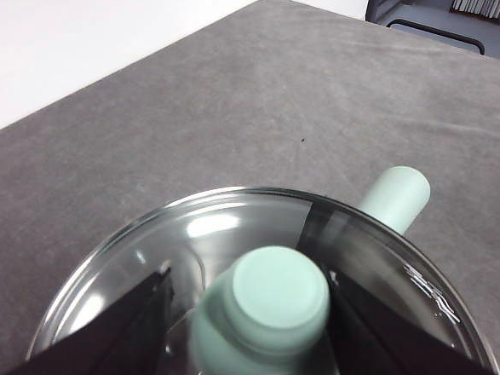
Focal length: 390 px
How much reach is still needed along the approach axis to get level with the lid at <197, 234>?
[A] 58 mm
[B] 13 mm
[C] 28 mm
[A]
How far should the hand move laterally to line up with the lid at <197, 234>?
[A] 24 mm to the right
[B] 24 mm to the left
[B]
